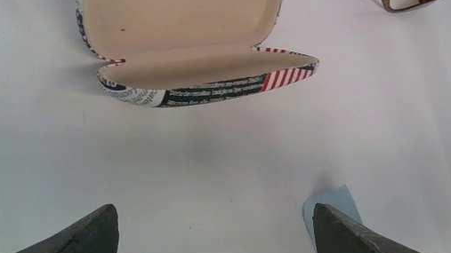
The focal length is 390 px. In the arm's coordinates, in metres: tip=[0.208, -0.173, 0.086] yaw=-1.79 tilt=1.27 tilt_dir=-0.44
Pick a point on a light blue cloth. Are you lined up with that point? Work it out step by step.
Light blue cloth: at (334, 195)
Going straight down, the gripper lands at: (134, 239)
Offset right in the image ≈ 0.173 m
Offset up in the image ≈ 0.049 m
Image right, in the arm's axes = (cos(yaw), sin(yaw)) = (cos(-1.79), sin(-1.79)) = (-0.217, -0.976)
Image up, in the arm's axes = (-sin(yaw), cos(yaw)) = (0.976, -0.217)
Move = offset right * image right + offset up * image up = 0.173 * (-0.217, -0.976) + 0.049 * (0.976, -0.217) = (0.010, -0.179) m
Target = tip + move = (0.208, -0.173) + (0.010, -0.179) = (0.218, -0.352) m
Length of the move = sqrt(0.010^2 + (-0.179)^2) = 0.179 m
Lined up (within 0.02 m)? 0.179 >= 0.02, so no
